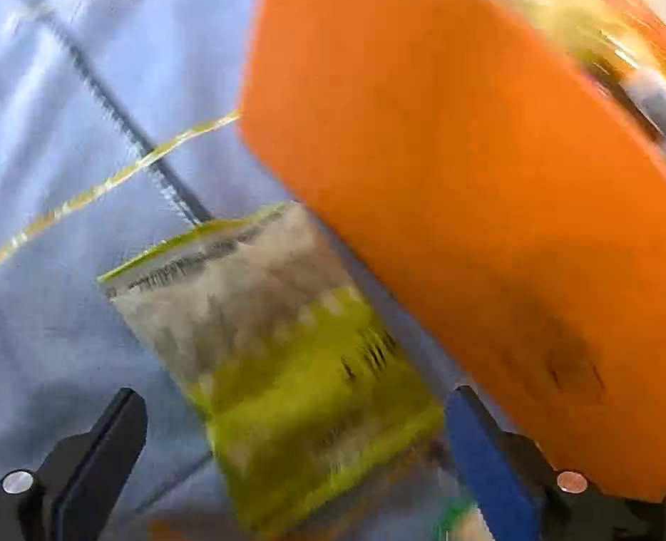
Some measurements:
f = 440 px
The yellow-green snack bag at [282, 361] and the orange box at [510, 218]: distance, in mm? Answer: approximately 81 mm
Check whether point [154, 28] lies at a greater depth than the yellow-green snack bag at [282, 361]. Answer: yes
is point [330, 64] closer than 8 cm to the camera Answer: no
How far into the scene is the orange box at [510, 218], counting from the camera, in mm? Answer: approximately 102 mm
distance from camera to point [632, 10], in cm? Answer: approximately 18.4 cm
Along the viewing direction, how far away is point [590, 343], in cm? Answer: approximately 10.5 cm
